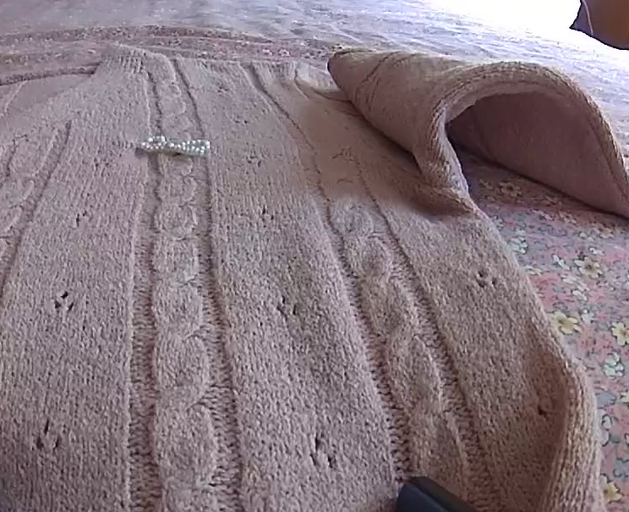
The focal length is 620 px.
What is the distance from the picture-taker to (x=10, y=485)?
10.8 centimetres

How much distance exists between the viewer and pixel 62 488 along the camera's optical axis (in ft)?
0.359

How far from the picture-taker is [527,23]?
2.760ft

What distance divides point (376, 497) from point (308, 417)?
0.079ft

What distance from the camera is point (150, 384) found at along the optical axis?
136mm

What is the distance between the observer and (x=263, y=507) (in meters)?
0.113

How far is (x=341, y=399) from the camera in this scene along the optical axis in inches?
5.51

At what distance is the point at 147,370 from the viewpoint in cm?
13.9

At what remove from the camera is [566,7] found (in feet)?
4.321

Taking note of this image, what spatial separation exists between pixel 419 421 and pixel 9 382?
0.094m

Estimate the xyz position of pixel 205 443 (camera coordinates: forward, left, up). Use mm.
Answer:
(123, 22, -38)

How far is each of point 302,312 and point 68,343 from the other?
0.060m

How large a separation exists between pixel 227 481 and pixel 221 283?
65mm

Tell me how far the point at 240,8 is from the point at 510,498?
0.589 m

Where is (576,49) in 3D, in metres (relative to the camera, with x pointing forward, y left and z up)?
(0.644, -0.300, 0.235)

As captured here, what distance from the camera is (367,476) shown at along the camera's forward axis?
12.4cm

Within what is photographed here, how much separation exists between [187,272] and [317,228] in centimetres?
4.7

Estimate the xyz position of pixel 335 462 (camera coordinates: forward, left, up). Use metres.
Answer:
(0.125, -0.005, -0.042)
